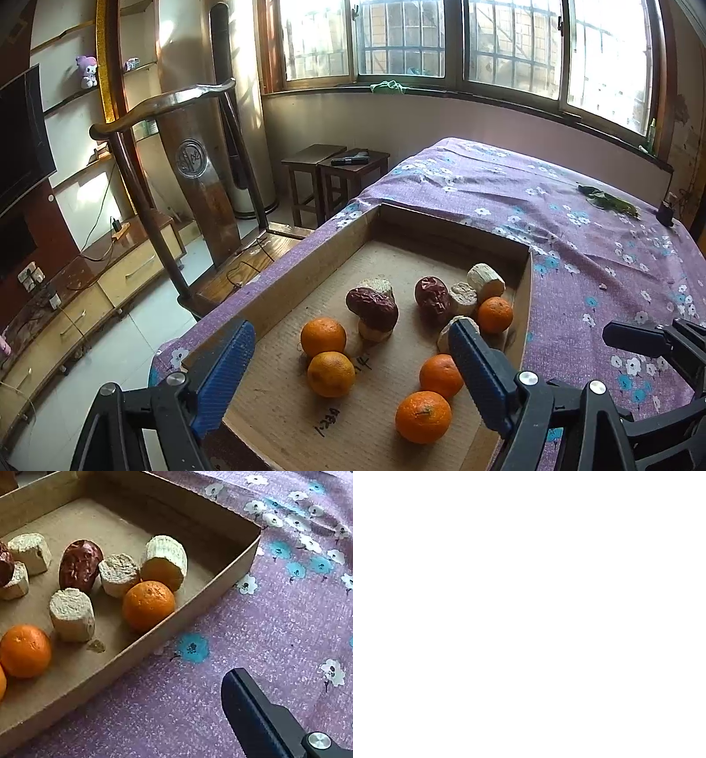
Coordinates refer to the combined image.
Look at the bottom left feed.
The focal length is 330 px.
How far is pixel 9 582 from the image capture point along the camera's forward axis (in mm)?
216

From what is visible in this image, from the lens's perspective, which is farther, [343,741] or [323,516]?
[323,516]

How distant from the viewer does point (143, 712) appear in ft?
0.627

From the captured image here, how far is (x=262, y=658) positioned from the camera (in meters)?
0.218

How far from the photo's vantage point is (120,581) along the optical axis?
0.741ft

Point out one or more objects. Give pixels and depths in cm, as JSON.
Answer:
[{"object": "cloth-covered table", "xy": [352, 584], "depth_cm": 25.9}, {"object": "shallow cardboard tray", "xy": [216, 557], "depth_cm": 26.9}]

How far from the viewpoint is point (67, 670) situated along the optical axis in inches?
7.90

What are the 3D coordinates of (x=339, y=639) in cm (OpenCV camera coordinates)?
(12.1, 2.1, 22.4)

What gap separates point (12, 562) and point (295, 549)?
0.772 feet

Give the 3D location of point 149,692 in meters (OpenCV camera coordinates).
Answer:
(-0.015, 0.048, 0.199)

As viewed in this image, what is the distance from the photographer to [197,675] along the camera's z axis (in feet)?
0.683

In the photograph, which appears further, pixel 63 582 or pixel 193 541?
pixel 193 541

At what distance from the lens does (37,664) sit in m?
0.182

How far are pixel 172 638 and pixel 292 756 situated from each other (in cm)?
15.3

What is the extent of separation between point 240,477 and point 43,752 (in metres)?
0.345

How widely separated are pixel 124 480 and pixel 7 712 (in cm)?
24.8

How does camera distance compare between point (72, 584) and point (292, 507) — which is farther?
point (292, 507)

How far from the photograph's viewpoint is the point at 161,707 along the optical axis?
19.4cm
